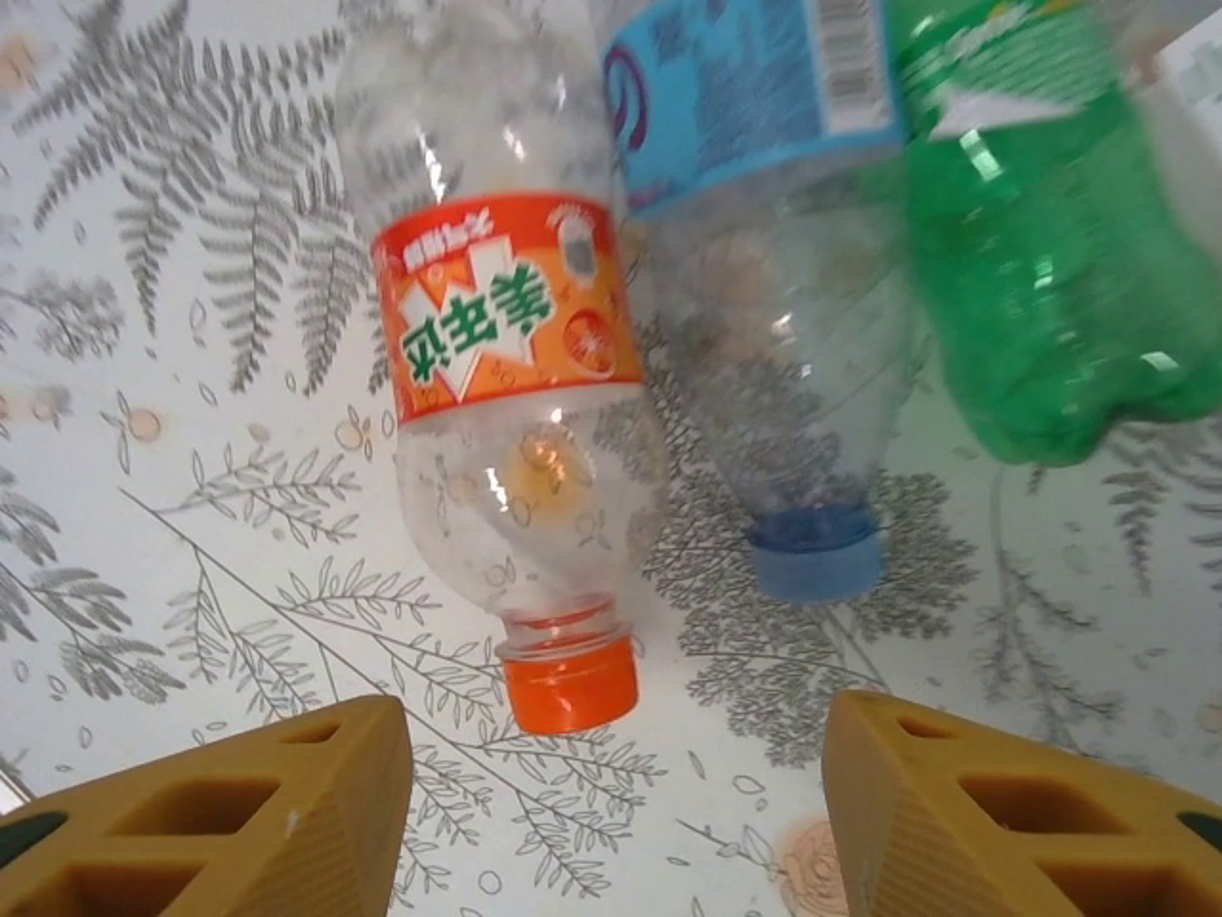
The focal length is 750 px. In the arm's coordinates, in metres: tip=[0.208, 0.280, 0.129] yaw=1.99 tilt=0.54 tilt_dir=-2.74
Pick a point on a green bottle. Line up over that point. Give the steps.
Green bottle: pixel (1032, 249)
Spot straight below the gripper: (613, 637)
Gap right in the picture ≈ 0.092 m
Gap up in the picture ≈ 0.084 m
Picture right, in the arm's axes = (cos(yaw), sin(yaw)) = (cos(1.99), sin(1.99)) = (-0.407, 0.913)
Picture up, in the arm's axes = (-sin(yaw), cos(yaw)) = (-0.913, -0.407)
Move = gap right × picture right + gap up × picture up = 0.092 × (-0.407, 0.913) + 0.084 × (-0.913, -0.407) = (-0.114, 0.050) m
Target = tip + move = (0.208, 0.280) + (-0.114, 0.050) = (0.094, 0.330) m
Distance to move = √((-0.114)² + 0.050²) = 0.124 m
Already lined up (within 0.02 m)? 0.124 ≥ 0.02, so no
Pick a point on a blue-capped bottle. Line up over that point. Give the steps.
Blue-capped bottle: pixel (802, 383)
Spot straight below the gripper: (613, 637)
Gap right in the picture ≈ 0.042 m
Gap up in the picture ≈ 0.056 m
Picture right, in the arm's axes = (cos(yaw), sin(yaw)) = (cos(1.99), sin(1.99)) = (-0.407, 0.913)
Picture up, in the arm's axes = (-sin(yaw), cos(yaw)) = (-0.913, -0.407)
Move = gap right × picture right + gap up × picture up = 0.042 × (-0.407, 0.913) + 0.056 × (-0.913, -0.407) = (-0.068, 0.016) m
Target = tip + move = (0.208, 0.280) + (-0.068, 0.016) = (0.140, 0.296) m
Distance to move = √((-0.068)² + 0.016²) = 0.070 m
Already lined up (within 0.02 m)? 0.070 ≥ 0.02, so no
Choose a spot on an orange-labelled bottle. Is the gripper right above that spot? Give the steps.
Orange-labelled bottle: pixel (506, 344)
Spot straight below the gripper: (613, 637)
Gap right in the picture ≈ -0.021 m
Gap up in the picture ≈ 0.062 m
Picture right, in the arm's axes = (cos(yaw), sin(yaw)) = (cos(1.99), sin(1.99)) = (-0.407, 0.913)
Picture up, in the arm's axes = (-sin(yaw), cos(yaw)) = (-0.913, -0.407)
Move = gap right × picture right + gap up × picture up = -0.021 × (-0.407, 0.913) + 0.062 × (-0.913, -0.407) = (-0.048, -0.044) m
Target = tip + move = (0.208, 0.280) + (-0.048, -0.044) = (0.160, 0.236) m
Distance to move = √((-0.048)² + (-0.044)²) = 0.065 m
Lined up (within 0.02 m)? 0.065 ≥ 0.02, so no
